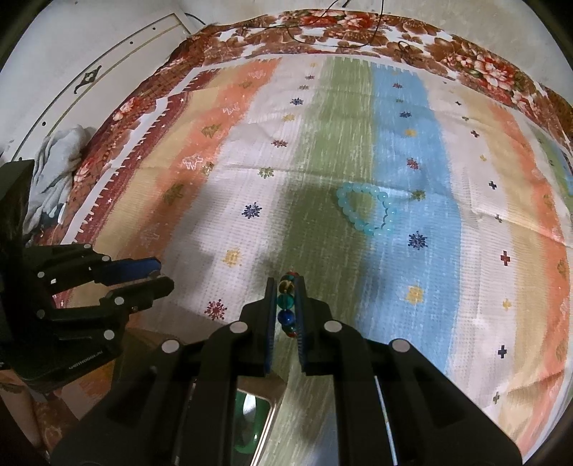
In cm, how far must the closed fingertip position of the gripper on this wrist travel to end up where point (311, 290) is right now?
8.6

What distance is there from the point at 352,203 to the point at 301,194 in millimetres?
60

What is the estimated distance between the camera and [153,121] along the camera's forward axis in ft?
1.377

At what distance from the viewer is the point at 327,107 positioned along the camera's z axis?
0.328 meters

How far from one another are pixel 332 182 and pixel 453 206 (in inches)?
6.42

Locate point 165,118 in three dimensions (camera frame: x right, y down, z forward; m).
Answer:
(-0.285, -0.266, 0.411)

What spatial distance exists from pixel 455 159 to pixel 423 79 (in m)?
0.285

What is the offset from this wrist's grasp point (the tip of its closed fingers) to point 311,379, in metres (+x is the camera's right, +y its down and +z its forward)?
(0.022, 0.100, 0.041)

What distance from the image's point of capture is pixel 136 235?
267 mm

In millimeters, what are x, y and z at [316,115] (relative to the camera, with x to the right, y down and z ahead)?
(49, -188, 320)

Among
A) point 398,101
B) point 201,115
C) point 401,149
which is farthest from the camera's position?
point 201,115

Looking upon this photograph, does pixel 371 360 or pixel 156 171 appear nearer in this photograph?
pixel 371 360

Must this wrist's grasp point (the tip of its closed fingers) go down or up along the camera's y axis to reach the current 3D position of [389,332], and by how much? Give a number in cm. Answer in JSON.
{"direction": "down", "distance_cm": 5.8}

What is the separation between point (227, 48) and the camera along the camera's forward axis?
1.813ft

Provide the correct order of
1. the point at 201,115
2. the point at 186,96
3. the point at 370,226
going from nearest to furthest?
the point at 370,226
the point at 201,115
the point at 186,96

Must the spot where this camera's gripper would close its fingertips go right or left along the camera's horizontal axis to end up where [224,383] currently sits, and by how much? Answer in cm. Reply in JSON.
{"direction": "left", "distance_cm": 1.9}

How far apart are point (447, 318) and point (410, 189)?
159 mm

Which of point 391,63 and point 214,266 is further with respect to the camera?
point 391,63

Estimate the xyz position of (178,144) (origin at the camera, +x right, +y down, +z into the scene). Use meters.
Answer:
(-0.197, -0.161, 0.347)

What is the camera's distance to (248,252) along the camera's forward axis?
235mm

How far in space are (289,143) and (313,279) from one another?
194 mm

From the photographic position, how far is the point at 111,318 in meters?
0.093

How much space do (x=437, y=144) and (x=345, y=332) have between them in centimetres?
33.1

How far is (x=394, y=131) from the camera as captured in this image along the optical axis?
0.933ft

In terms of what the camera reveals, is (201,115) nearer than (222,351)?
No

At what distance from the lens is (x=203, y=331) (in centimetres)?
20.1

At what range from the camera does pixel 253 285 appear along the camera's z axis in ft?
0.725
